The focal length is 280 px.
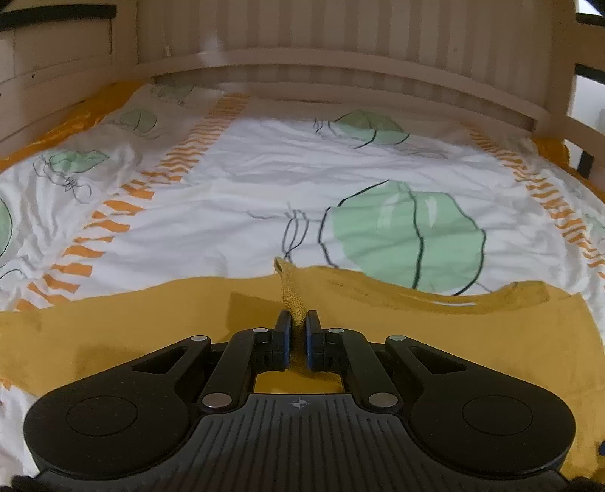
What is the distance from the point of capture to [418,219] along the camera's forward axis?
35.2 cm

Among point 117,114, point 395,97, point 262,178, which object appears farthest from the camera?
point 395,97

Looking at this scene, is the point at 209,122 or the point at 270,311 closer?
the point at 270,311

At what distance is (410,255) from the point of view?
0.30 meters

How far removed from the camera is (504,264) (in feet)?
0.94

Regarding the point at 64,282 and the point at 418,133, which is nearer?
the point at 64,282

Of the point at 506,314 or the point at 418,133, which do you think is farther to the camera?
the point at 418,133

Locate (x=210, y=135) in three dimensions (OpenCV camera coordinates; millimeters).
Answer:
(-210, -282, 615)

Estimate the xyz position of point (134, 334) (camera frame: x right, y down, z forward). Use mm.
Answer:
(-137, 69, 201)

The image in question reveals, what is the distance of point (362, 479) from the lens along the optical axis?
37 mm

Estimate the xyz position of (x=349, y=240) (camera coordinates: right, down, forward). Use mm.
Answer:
(61, -14, 325)

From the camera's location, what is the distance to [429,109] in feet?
2.92

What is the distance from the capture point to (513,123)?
2.850 feet

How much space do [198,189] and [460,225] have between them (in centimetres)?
38.7

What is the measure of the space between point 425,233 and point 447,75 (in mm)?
912

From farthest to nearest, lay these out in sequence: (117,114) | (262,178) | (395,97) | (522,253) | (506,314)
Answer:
(395,97) → (117,114) → (262,178) → (522,253) → (506,314)

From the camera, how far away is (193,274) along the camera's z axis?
263 millimetres

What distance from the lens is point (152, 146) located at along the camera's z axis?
1.832 ft

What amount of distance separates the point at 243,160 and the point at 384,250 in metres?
0.33

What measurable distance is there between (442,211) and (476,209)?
0.08 m

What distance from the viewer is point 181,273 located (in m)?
0.26

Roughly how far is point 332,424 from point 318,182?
0.41 metres

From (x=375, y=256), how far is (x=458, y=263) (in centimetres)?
10.4
